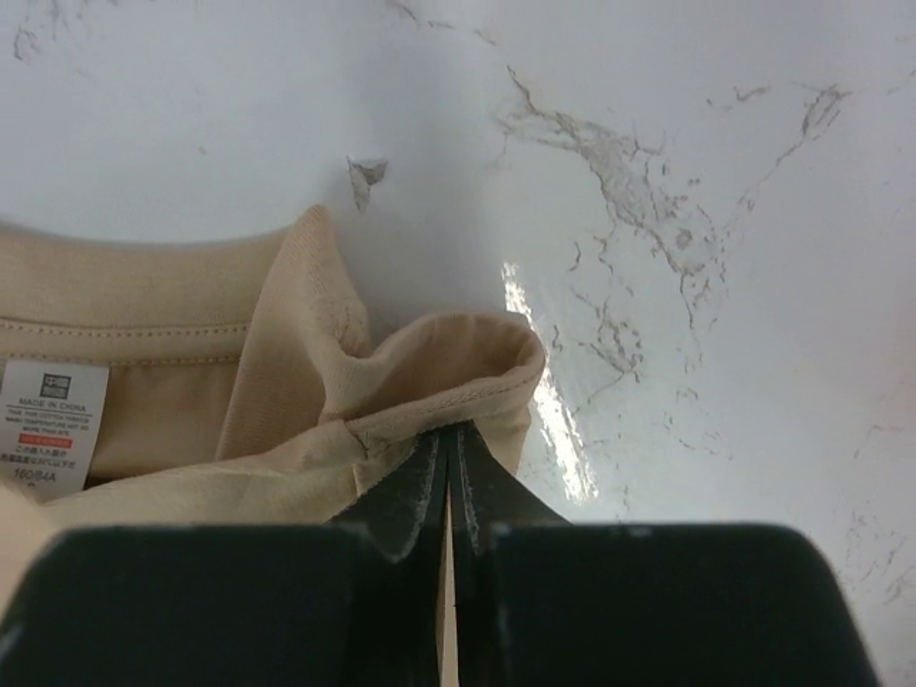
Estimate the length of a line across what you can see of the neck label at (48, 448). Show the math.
True size ~ 3.6 cm
Edge pixels: (44, 500), (56, 364)
Size in the image = sqrt((56 - 44)**2 + (500 - 364)**2) = 137 px
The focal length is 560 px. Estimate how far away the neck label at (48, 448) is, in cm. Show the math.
Distance from the camera = focal length * true size / size in the image = 560 * 3.6 / 137 = 14.7 cm
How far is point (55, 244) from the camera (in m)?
0.132
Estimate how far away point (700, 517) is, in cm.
17.0
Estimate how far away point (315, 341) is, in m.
0.130
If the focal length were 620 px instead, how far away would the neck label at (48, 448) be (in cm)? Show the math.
Distance from the camera = focal length * true size / size in the image = 620 * 3.6 / 137 = 16.3 cm
